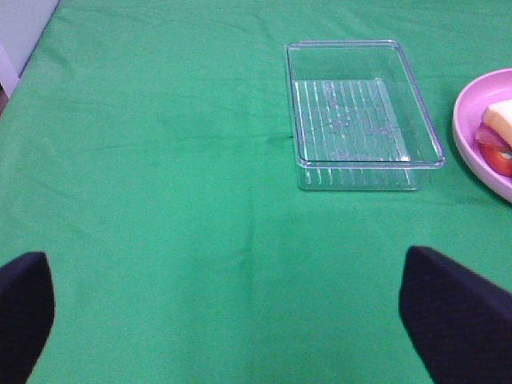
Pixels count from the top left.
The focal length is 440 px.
**To grab the white bread slice, do I steer left or right?**
right

**Find the depth of the white bread slice. Give it in centimeters.**
44 cm

